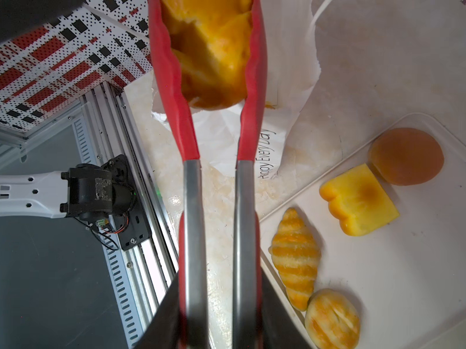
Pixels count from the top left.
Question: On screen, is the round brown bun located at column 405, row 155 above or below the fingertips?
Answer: above

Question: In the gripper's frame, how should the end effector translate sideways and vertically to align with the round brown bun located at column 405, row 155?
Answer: right 29.7 centimetres, then down 3.1 centimetres

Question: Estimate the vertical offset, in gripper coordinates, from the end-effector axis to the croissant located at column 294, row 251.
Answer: down 16.0 centimetres

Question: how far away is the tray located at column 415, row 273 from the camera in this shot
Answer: about 31.7 centimetres

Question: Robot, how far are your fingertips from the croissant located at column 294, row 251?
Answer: about 26.1 centimetres

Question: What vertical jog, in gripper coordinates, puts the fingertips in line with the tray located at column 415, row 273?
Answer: down 19.1 centimetres

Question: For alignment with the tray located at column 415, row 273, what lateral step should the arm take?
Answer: right 31.7 centimetres

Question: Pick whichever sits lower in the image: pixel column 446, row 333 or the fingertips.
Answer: pixel column 446, row 333

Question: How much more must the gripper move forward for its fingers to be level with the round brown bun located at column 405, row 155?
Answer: about 23.0 centimetres

